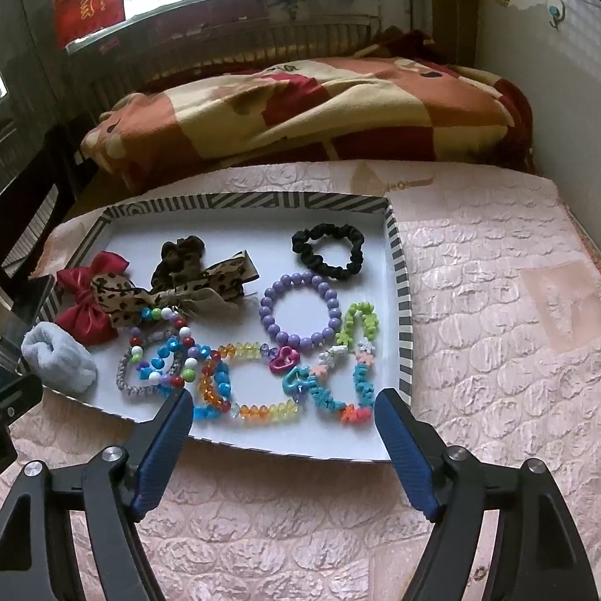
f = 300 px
Say which is nearer to the lens: the tray near (258,224) or the black scrunchie near (313,261). Return JSON.
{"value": "black scrunchie"}
For my lab report, what is the width of the black scrunchie near (313,261)? I need it in m. Return JSON.
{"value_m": 0.060}
The red bow near (87,322) is how far from the camera? I need it in m. Return JSON.
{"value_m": 0.238}
